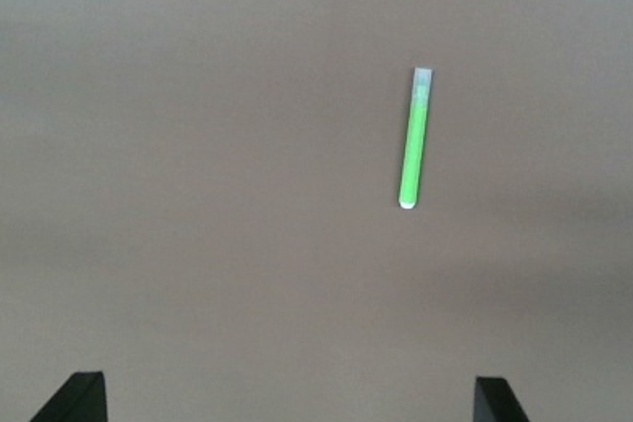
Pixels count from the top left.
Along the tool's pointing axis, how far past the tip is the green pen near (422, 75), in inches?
16.5
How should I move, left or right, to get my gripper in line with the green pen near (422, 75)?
right
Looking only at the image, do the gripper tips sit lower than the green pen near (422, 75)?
yes
